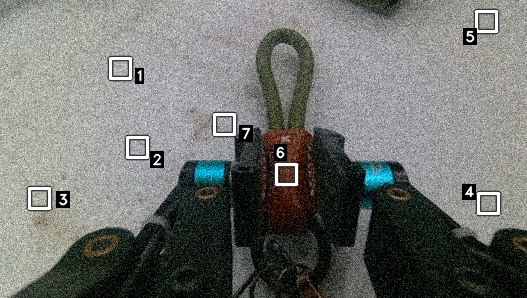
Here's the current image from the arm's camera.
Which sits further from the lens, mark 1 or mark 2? Mark 1.
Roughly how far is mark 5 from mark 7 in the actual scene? 16.5 cm.
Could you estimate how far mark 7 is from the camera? 13.0 cm.
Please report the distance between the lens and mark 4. 10.6 cm.
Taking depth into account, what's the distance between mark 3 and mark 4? 18.7 cm.
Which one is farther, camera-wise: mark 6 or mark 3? Mark 3.
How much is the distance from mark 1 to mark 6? 12.1 cm.
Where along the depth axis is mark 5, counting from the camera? 15.8 cm.
